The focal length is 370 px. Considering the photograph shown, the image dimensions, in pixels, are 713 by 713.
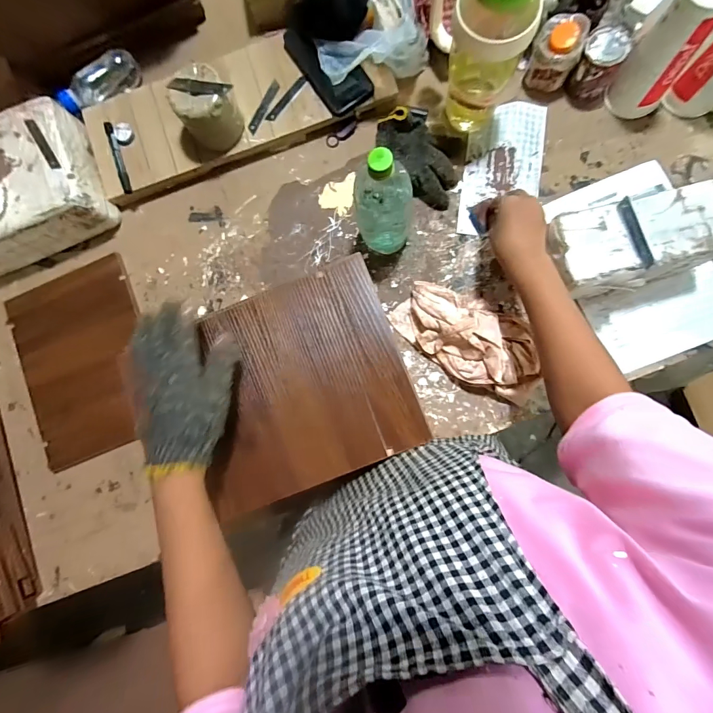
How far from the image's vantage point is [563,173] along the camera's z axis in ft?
2.097

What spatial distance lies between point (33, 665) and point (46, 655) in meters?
0.058

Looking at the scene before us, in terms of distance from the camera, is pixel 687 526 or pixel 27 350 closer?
pixel 687 526

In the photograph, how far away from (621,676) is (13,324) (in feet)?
3.044

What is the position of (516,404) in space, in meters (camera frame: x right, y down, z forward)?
(0.249, 0.075, 0.582)

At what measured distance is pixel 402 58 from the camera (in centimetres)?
62.4

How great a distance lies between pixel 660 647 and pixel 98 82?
0.993m

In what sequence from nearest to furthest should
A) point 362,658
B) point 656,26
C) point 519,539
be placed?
point 362,658
point 519,539
point 656,26

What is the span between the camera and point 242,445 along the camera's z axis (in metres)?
0.439

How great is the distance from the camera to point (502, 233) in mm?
512

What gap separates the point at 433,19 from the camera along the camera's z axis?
552 mm

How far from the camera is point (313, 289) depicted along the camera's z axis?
0.450m

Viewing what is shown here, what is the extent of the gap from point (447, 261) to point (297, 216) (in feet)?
0.903

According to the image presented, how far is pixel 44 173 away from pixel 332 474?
0.657 meters

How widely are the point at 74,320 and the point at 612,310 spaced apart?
0.928 metres

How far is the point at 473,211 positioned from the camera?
0.630 meters

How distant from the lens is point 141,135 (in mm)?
656

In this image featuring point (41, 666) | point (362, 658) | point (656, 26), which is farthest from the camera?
point (41, 666)

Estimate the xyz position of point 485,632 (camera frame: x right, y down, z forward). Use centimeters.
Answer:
(6.8, 14.5, 19.6)

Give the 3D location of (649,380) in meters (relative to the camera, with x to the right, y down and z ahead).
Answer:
(1.013, 0.083, 1.290)

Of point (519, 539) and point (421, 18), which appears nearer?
point (519, 539)

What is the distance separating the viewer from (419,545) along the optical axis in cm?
26.1

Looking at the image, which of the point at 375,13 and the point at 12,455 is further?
the point at 12,455
